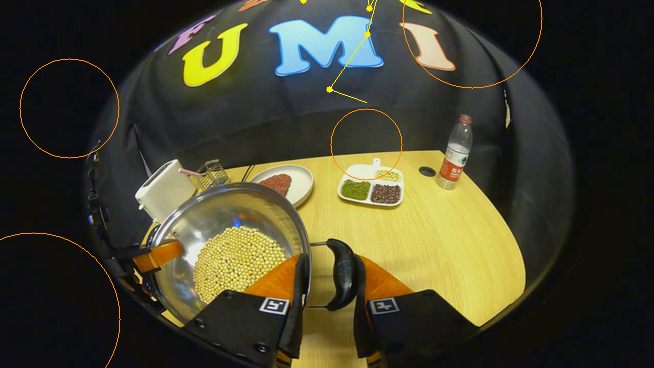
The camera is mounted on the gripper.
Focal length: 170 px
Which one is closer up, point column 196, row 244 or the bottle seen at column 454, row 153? Point column 196, row 244
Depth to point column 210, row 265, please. 0.177 m
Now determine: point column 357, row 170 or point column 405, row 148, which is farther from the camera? Point column 405, row 148
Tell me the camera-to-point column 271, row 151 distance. 0.605 m
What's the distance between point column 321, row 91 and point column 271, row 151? 0.318 m
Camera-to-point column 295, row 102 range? 0.483 m
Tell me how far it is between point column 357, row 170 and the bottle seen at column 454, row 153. 0.274 m
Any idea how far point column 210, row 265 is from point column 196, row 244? 0.055 m
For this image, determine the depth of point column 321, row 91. 0.459 m
